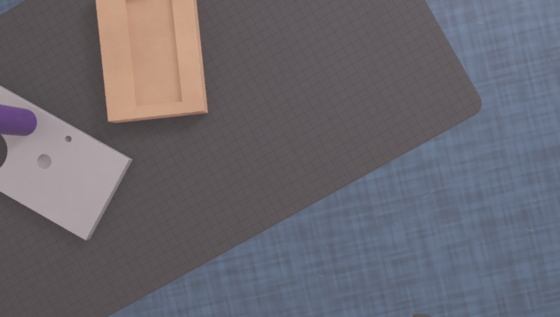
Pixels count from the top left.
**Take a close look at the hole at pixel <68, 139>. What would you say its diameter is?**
about 7 mm

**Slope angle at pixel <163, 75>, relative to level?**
about 0°

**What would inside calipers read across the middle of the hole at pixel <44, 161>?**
about 15 mm

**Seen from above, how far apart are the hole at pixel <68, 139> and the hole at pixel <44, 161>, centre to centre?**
about 34 mm

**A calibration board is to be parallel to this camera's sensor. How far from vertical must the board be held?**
about 87°

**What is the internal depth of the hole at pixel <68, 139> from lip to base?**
about 6 mm

